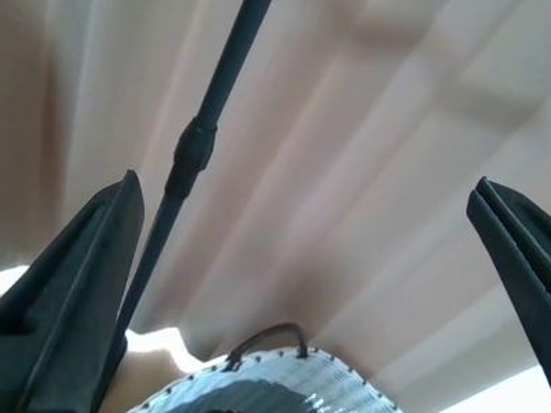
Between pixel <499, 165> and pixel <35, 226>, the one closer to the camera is pixel <499, 165>.
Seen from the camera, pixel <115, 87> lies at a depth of 24.3 inches.
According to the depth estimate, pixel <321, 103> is 23.4 inches from the camera.
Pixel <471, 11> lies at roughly 19.1 inches from the camera.
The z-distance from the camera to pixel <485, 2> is 18.7 inches.
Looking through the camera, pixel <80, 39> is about 22.7 inches away.
